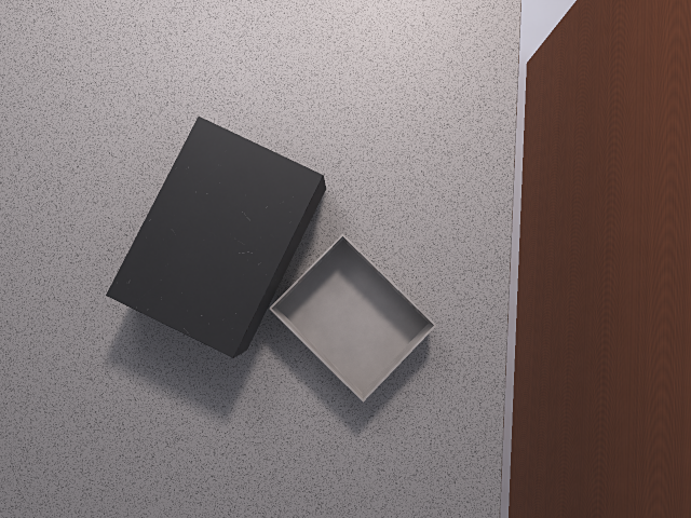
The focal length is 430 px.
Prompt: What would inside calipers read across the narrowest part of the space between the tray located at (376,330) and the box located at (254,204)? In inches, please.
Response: 0.3 in

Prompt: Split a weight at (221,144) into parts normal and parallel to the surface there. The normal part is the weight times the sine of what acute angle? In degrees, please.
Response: 90 deg

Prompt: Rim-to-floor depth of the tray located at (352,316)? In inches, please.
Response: 1.5 in

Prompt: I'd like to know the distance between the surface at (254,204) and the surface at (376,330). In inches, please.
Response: 8.8 in

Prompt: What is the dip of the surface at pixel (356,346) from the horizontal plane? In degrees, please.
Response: 0 deg

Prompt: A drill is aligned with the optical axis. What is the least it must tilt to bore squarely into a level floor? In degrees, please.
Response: 4 deg

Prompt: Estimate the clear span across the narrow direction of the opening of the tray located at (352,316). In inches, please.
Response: 4.9 in

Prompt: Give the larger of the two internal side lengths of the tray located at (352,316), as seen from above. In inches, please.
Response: 6.2 in

